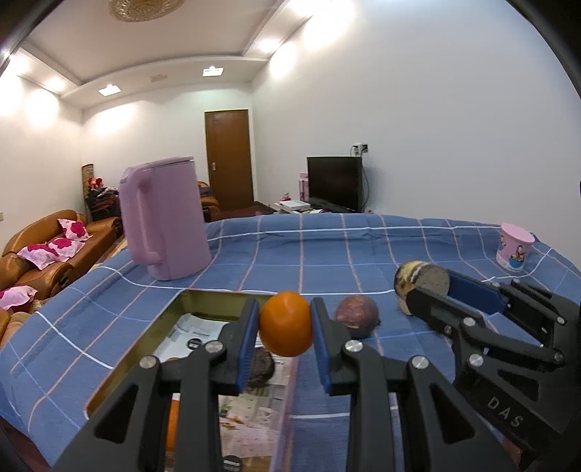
The estimated depth of the open tin box at [145, 334] from the camera is 17.6 centimetres.
Seen from the camera, the dark fruit at [259, 367] lies at a depth of 16.9 centimetres.
As the crow flies, the spot at [427, 158] to the spot at [263, 167] is 320.8 centimetres.
